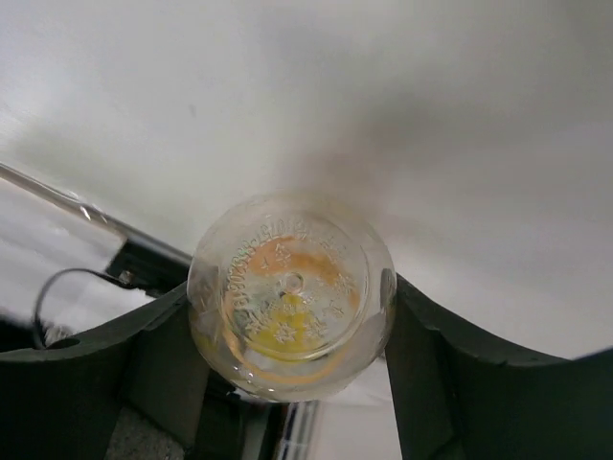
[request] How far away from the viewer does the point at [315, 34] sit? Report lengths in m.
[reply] 0.116 m
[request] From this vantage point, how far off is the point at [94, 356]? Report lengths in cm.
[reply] 6.4 cm
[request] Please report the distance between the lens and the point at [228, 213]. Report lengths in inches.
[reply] 8.4 in
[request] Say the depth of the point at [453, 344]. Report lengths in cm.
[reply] 7.4 cm
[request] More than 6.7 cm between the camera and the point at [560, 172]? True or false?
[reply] True
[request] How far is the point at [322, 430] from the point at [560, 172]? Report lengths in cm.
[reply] 57.1 cm
